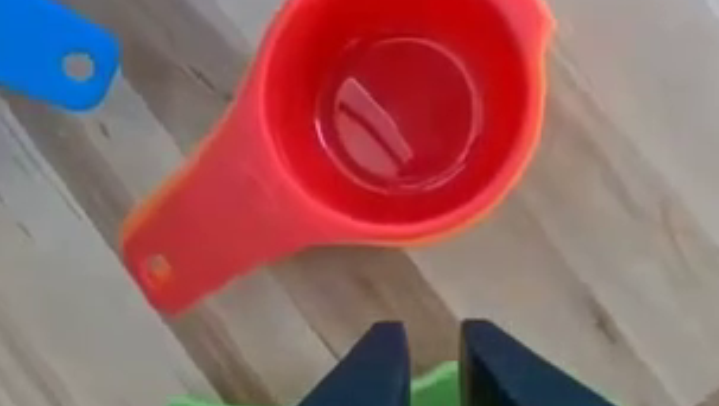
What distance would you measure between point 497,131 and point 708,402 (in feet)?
0.410

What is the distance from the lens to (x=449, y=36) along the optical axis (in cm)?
25.1

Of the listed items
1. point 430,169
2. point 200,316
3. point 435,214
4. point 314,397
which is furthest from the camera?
point 200,316

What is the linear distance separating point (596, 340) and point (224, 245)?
0.136 meters

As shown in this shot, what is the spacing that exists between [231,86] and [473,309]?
12.1 cm

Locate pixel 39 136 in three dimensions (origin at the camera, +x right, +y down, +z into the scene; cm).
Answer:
(-12.3, -2.5, 29.5)

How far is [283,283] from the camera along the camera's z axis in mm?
285

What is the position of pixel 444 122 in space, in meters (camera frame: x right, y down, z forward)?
(0.029, -0.028, 0.265)

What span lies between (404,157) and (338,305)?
0.060 metres

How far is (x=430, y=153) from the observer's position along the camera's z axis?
26.6 centimetres

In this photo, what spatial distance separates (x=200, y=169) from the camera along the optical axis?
23.3 centimetres

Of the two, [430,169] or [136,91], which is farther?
[136,91]

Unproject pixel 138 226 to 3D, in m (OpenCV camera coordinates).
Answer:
(-0.071, 0.008, 0.247)

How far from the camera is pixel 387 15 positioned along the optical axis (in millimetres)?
248

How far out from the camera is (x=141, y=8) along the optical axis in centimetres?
28.9

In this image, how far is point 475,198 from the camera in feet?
0.724

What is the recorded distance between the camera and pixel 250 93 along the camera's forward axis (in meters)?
0.226

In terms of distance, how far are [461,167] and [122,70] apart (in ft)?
0.436

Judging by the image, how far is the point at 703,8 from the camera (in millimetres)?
265

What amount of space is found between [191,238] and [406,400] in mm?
165

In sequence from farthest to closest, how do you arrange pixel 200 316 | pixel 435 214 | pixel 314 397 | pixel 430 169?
pixel 200 316
pixel 430 169
pixel 435 214
pixel 314 397

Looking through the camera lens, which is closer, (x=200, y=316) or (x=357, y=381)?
(x=357, y=381)

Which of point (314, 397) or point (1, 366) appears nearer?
point (314, 397)
